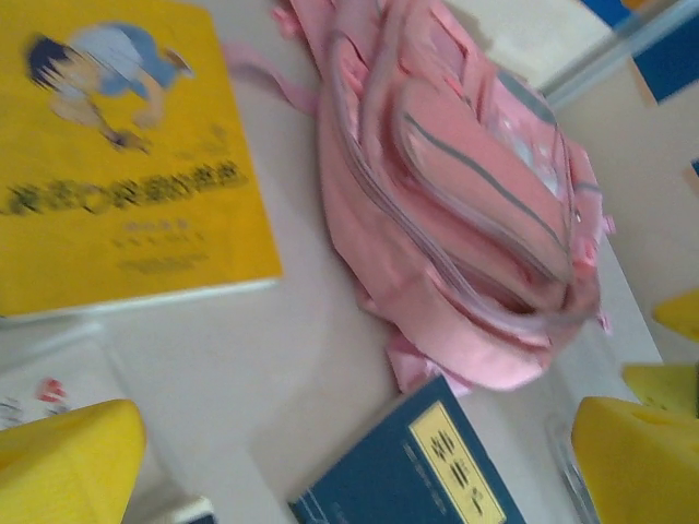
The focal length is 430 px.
### How far do you reckon the spot at (96, 25) is from the spot at (565, 335), in cm? Just the number.
40.2

### Of the two, the spot at (243, 465) and the spot at (96, 25), which one is farther back?
spot at (96, 25)

### Estimate how far from the lens the spot at (114, 158) is. In cm, please. Just the number.
23.4

### From the camera, how far is the spot at (487, 209), in cm? Just the number.
34.0

